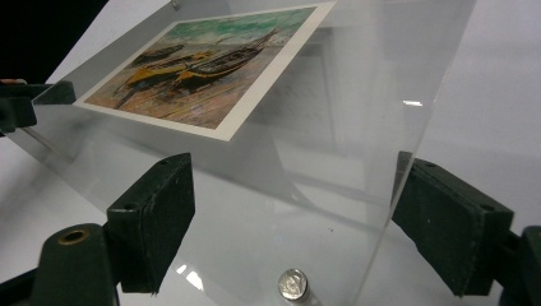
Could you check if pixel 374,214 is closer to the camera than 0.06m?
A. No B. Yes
A
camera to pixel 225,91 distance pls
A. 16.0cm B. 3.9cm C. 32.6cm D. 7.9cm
A
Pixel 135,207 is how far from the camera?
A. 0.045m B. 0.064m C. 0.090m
B
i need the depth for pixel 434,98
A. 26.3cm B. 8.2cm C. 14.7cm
C
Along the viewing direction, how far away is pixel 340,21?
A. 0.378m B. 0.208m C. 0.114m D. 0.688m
B
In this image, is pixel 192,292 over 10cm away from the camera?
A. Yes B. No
A
